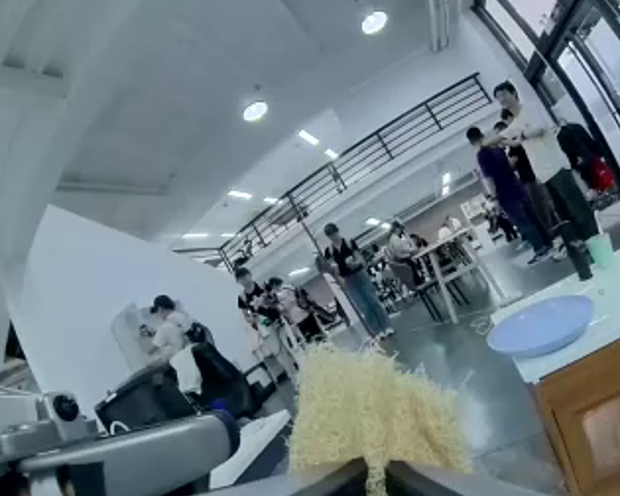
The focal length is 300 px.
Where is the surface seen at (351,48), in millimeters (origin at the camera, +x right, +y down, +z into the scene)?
(610, -3759, 5272)

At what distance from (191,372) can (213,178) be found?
5.155 meters

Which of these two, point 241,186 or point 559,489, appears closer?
point 559,489

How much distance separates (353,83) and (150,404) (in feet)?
20.545

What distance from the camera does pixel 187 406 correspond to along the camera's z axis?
187.2 cm

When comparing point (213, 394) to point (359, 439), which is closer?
point (359, 439)

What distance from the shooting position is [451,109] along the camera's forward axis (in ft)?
17.604

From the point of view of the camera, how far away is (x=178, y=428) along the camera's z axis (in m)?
0.108

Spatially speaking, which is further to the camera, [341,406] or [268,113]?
[268,113]

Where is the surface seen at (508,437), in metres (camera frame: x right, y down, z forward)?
(0.750, 0.714, 0.816)

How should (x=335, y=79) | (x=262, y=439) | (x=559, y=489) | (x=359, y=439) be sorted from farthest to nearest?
1. (x=335, y=79)
2. (x=262, y=439)
3. (x=559, y=489)
4. (x=359, y=439)

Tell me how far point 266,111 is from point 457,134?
141.89 inches

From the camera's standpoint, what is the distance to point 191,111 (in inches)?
195.72

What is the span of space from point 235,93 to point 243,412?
5061mm

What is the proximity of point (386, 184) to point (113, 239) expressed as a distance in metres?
4.697

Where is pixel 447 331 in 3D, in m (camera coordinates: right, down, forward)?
(1.214, 0.719, 2.365)

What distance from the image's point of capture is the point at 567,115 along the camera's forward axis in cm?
338.2

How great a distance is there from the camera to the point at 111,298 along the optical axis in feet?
11.275

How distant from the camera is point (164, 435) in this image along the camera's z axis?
0.104m

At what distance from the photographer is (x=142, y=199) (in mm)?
5540

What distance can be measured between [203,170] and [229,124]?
1007 millimetres

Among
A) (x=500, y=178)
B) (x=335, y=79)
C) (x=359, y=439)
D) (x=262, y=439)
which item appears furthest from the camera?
(x=335, y=79)

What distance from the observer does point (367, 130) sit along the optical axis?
19.497 ft
